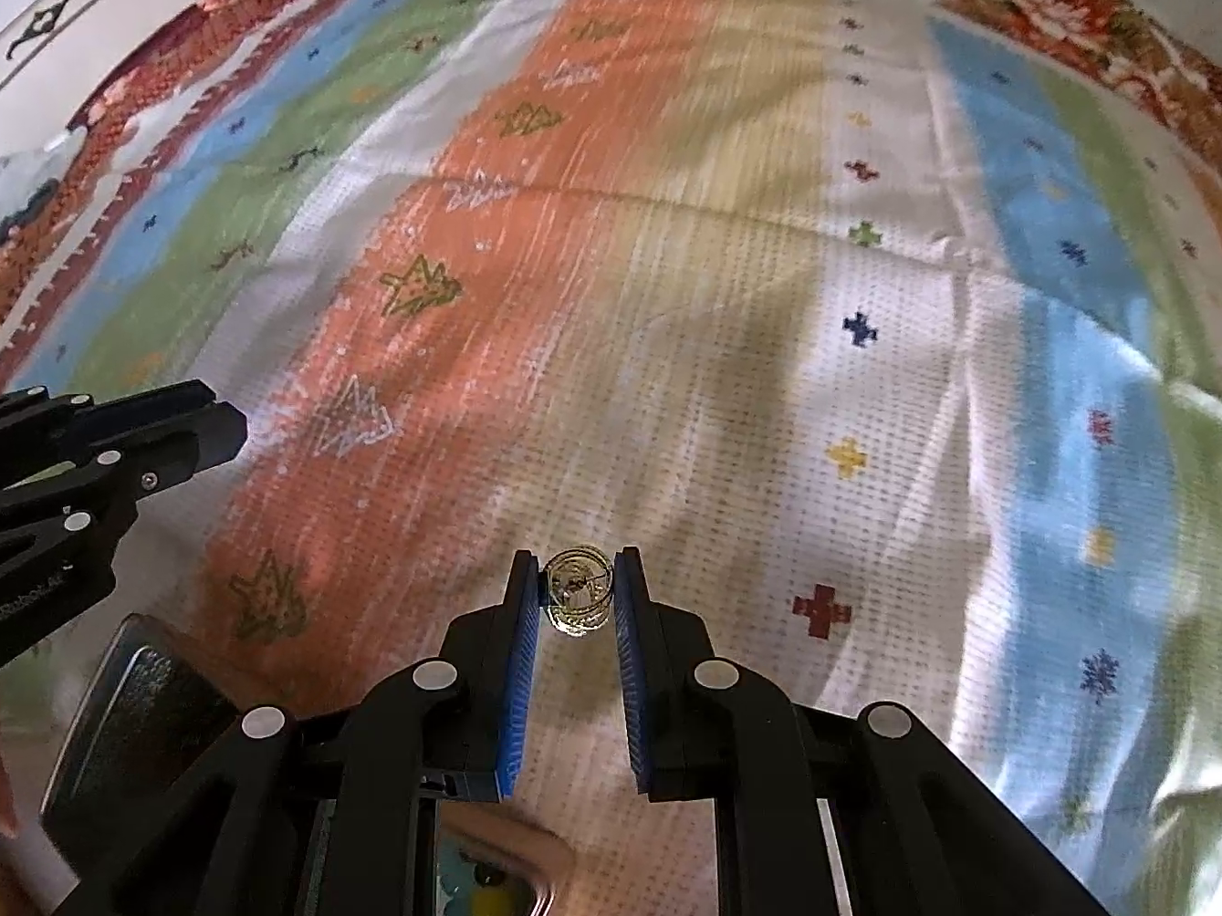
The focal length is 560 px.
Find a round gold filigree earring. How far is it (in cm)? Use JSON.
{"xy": [579, 595], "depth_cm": 12.2}
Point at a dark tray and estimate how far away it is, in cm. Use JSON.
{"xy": [141, 725], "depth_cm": 12.2}
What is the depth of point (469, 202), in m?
0.27
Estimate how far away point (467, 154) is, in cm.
28.5
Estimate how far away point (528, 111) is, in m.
0.30
